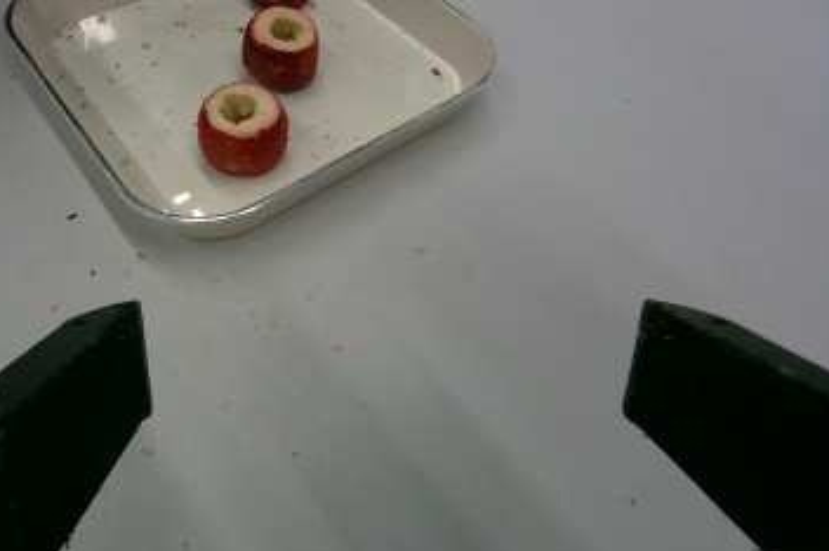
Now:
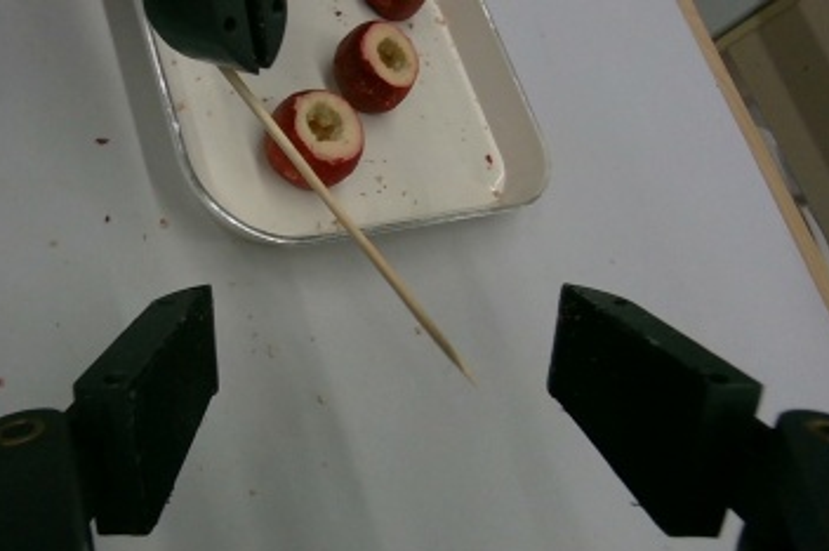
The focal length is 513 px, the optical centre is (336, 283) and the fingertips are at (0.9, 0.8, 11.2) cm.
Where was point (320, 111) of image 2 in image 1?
[233, 103]
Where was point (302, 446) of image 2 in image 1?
[333, 395]
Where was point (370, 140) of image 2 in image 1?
[302, 108]
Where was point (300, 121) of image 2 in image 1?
[213, 116]
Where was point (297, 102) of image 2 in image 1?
[207, 104]
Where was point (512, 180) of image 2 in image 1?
[464, 76]
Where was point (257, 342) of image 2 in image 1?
[257, 319]
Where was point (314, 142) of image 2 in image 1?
[232, 127]
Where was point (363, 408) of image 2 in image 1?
[387, 339]
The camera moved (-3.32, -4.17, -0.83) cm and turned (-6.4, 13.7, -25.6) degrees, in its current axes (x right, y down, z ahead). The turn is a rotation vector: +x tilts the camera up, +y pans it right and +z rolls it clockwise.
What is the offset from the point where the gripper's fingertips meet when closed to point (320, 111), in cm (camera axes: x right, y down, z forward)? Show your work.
Same point in image 1: (233, 103)
Lens distortion: small
Without the rotation = (233, 103) rotated by (6.4, -13.7, 25.6) degrees = (207, -36)
Shift in y = -36 - 111 = -147 px
Pixels from centre = -36 - 283 = -319 px
Depth = (focal length * move down - pixels from centre * move ahead) / shift = (513 * (-4.17) - (-319) * (-0.83)) / (-147) = (-2139.21 - 264.77) / (-147) = -2403.98 / (-147) = 16.4 cm
Right of the camera = (x - centre x) * depth / focal length = (320 - 336) * 16.4 / 513 = -0.5 cm
Down from the camera = (y - centre y) * depth / focal length = (111 - 283) * 16.4 / 513 = -5.5 cm
Offset = (right, down, depth) - fingertips = (-0.5, -5.5, 16.4) - (0.9, 0.8, 11.2) = (-1.4, -6.3, 5.2) cm
Would the fingertips close on that exact spot? no
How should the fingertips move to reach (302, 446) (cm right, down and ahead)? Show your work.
Same point in image 1: (333, 395)
Lens distortion: small
Without the rotation = (333, 395) rotated by (6.4, -13.7, 25.6) degrees = (176, 301)
Shift in y = 301 - 446 = -145 px
Pixels from centre = 301 - 283 = 18 px
Depth = (focal length * move down - pixels from centre * move ahead) / shift = (513 * (-4.17) - 18 * (-0.83)) / (-145) = (-2139.21 - (-14.94)) / (-145) = -2124.27 / (-145) = 14.7 cm
Right of the camera = (x - centre x) * depth / focal length = (302 - 336) * 14.7 / 513 = -1.0 cm
Down from the camera = (y - centre y) * depth / focal length = (446 - 283) * 14.7 / 513 = 4.7 cm
Offset = (right, down, depth) - fingertips = (-1.0, 4.7, 14.7) - (0.9, 0.8, 11.2) = (-1.9, 3.9, 3.5) cm
Would the fingertips close on that exact spot? no
